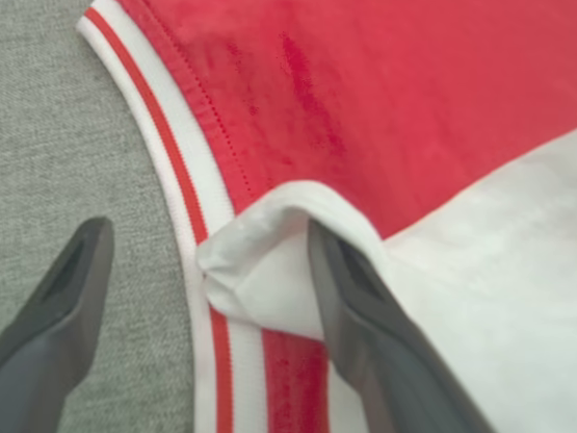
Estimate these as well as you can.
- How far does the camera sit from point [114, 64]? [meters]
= 0.133
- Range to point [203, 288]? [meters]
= 0.112
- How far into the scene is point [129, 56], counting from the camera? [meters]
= 0.134
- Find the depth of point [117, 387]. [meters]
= 0.100
